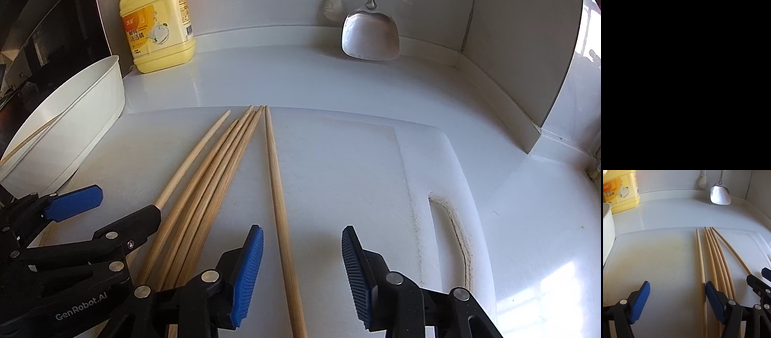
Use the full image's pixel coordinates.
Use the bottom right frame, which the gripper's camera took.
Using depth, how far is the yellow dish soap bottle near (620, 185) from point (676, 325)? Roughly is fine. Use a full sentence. Measured point to point, the yellow dish soap bottle near (620, 185) and point (676, 325) are 15 in apart.
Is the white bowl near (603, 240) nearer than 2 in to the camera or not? no
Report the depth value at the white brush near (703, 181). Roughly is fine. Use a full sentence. From where the picture was taken, the white brush near (703, 181) is about 13 in away.
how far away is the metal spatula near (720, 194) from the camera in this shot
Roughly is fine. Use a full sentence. The distance between the lens and the metal spatula near (720, 194) is 13 in.
